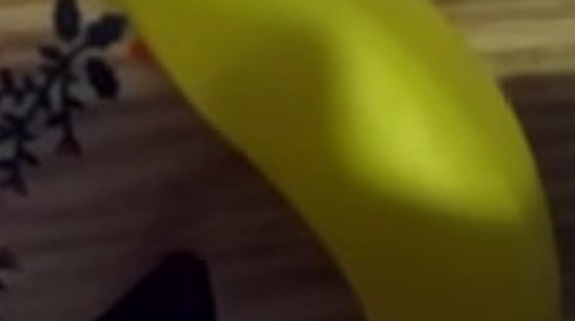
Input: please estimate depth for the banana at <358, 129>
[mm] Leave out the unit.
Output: 104
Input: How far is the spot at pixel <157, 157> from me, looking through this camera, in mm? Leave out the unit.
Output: 143
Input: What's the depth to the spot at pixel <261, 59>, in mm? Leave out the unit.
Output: 105
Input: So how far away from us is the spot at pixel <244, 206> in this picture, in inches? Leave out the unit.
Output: 5.9
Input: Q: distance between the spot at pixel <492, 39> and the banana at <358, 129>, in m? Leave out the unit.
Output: 0.045
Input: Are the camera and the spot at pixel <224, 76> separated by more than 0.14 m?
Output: No
